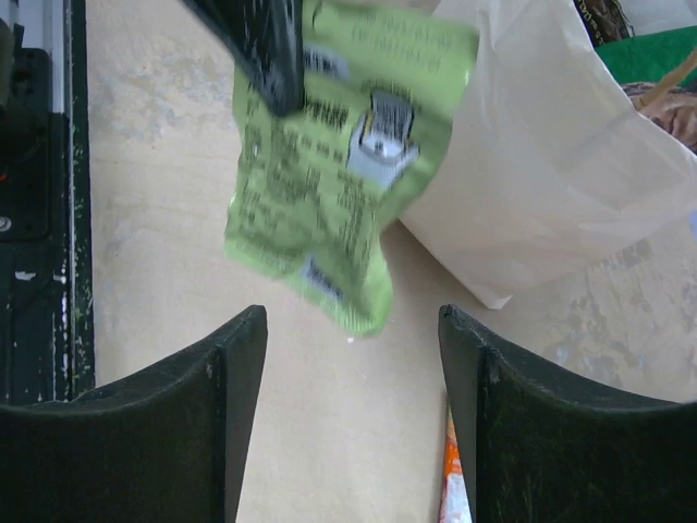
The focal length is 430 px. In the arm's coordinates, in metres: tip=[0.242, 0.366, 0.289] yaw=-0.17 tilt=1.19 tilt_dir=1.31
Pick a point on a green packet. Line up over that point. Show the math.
Green packet: pixel (330, 173)
Spot straight below the gripper: (352, 312)
Offset right in the image ~ -0.013 m
Offset up in the image ~ 0.037 m
Image right, in the arm's axes = (cos(yaw), sin(yaw)) = (cos(-0.17), sin(-0.17)) = (0.986, -0.169)
Image up, in the arm's axes = (-sin(yaw), cos(yaw)) = (0.169, 0.986)
Move = offset right * image right + offset up * image up = -0.013 * (0.986, -0.169) + 0.037 * (0.169, 0.986) = (-0.007, 0.039) m
New position = tip + move = (0.242, 0.366) + (-0.007, 0.039) = (0.235, 0.405) m
Length of the move = sqrt((-0.007)**2 + 0.039**2) = 0.040 m
Lined up already (within 0.02 m)? 0.040 >= 0.02, so no
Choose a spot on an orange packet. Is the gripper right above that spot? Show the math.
Orange packet: pixel (453, 506)
Spot straight below the gripper: (352, 312)
Offset right in the image ~ 0.146 m
Offset up in the image ~ -0.126 m
Image right, in the arm's axes = (cos(yaw), sin(yaw)) = (cos(-0.17), sin(-0.17)) = (0.986, -0.169)
Image up, in the arm's axes = (-sin(yaw), cos(yaw)) = (0.169, 0.986)
Move = offset right * image right + offset up * image up = 0.146 * (0.986, -0.169) + (-0.126) * (0.169, 0.986) = (0.123, -0.149) m
New position = tip + move = (0.242, 0.366) + (0.123, -0.149) = (0.365, 0.217) m
Length of the move = sqrt(0.123**2 + (-0.149)**2) = 0.193 m
Lined up (within 0.02 m)? 0.193 >= 0.02, so no
